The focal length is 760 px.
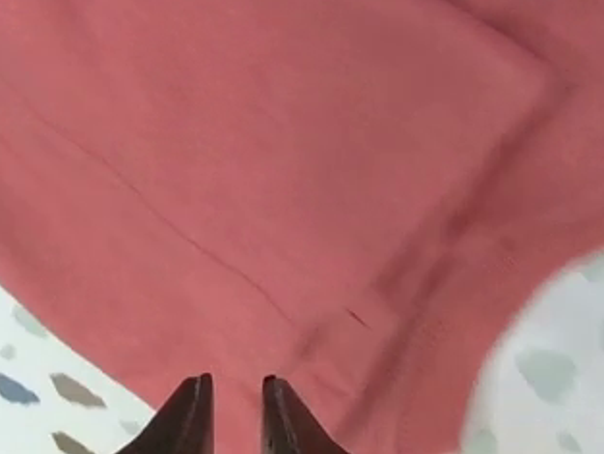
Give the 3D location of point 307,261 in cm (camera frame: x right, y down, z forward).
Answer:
(0.1, 0.9, 19.6)

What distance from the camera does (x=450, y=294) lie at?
7.73 inches

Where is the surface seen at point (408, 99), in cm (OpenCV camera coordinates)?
(2.3, -2.8, 17.3)

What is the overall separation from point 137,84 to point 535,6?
92mm

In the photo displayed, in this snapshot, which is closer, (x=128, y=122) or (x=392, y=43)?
(x=392, y=43)

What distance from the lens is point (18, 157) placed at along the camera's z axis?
0.694ft

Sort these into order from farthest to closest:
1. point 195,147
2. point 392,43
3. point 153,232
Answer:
point 153,232 > point 195,147 > point 392,43

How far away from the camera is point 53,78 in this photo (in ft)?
0.637

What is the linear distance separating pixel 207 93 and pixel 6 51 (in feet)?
0.182

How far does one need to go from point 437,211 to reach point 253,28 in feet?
0.195

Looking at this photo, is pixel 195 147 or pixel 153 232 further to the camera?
pixel 153 232

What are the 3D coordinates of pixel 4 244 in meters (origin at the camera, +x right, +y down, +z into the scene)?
(-0.092, 0.005, 0.230)

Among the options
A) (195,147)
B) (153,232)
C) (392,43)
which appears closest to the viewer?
(392,43)

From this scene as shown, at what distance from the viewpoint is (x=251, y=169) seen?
189mm

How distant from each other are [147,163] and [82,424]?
0.389 ft

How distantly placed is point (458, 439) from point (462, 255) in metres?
0.067

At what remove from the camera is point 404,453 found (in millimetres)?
230

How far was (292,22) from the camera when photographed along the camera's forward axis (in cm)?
17.1

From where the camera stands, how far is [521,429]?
22.7cm

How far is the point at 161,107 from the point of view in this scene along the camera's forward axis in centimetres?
18.9

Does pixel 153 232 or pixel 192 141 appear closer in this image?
pixel 192 141

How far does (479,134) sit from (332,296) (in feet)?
0.180

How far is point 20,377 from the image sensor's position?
26.1 centimetres
